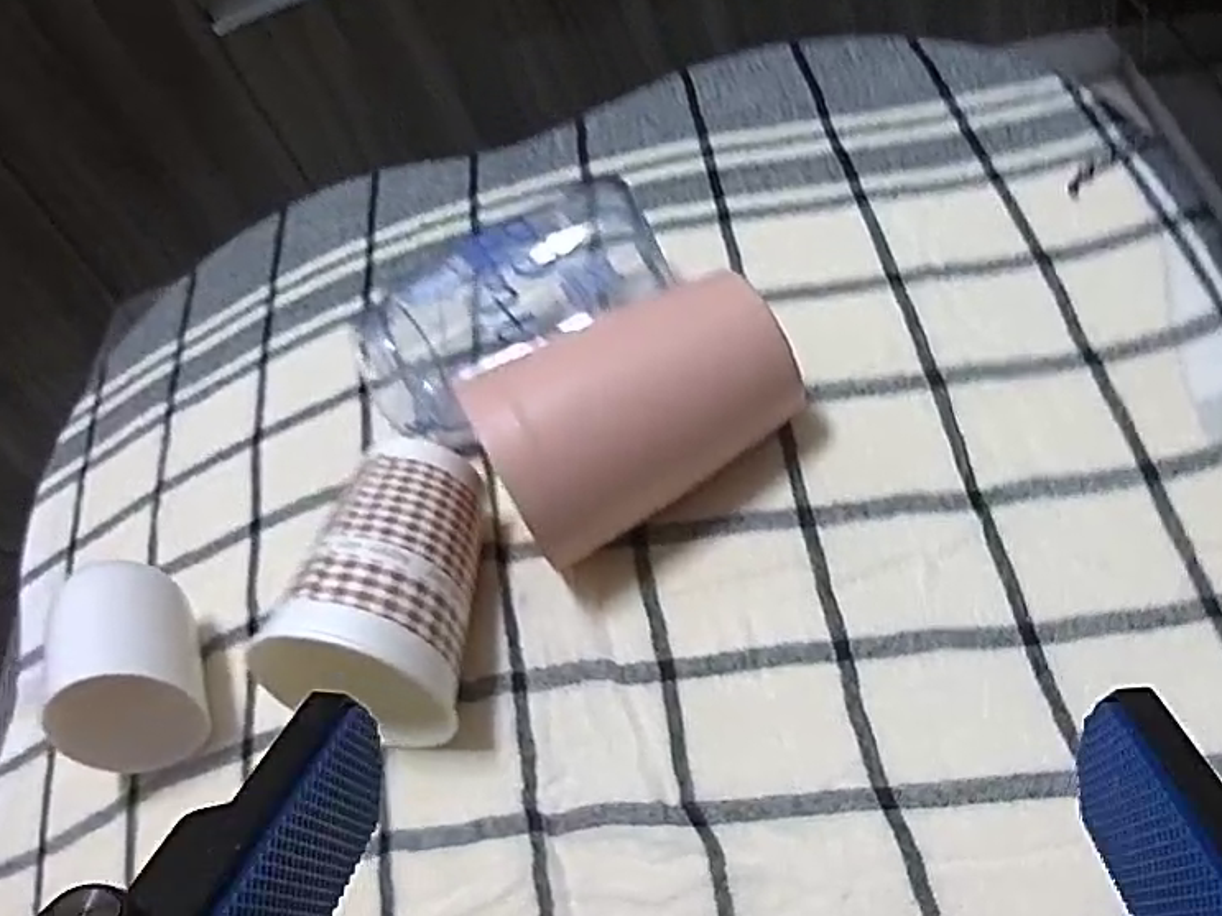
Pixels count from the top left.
Q1. I need the width of the pink cup at 599,425. Give it in mm. Number only.
A1. 65

Q2. Can u tell how long the pink cup at 599,425 is
Give it in mm. Number only.
A2. 106

Q3. What distance separates the white cup at 124,655 from the camera? Give it in mm. Number only.
A3. 314

